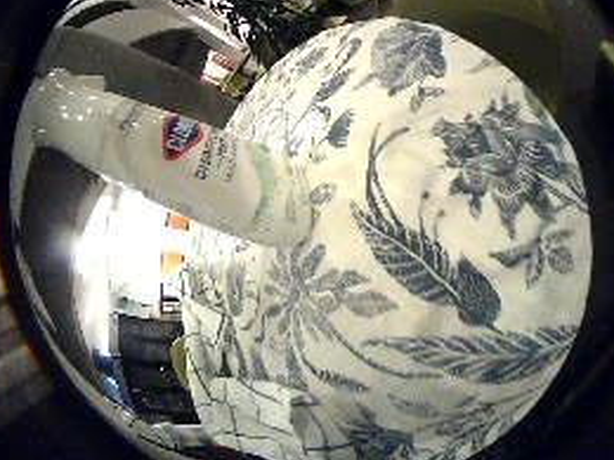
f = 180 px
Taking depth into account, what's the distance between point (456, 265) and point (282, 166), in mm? Around 139 mm.
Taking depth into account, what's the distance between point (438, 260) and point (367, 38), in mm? Around 242 mm.
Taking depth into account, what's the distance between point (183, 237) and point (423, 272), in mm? Around 5162 mm.
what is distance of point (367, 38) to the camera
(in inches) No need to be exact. Around 5 in.
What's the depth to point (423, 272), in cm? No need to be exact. Around 8 cm.
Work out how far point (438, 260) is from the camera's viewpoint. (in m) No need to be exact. Around 0.08 m.
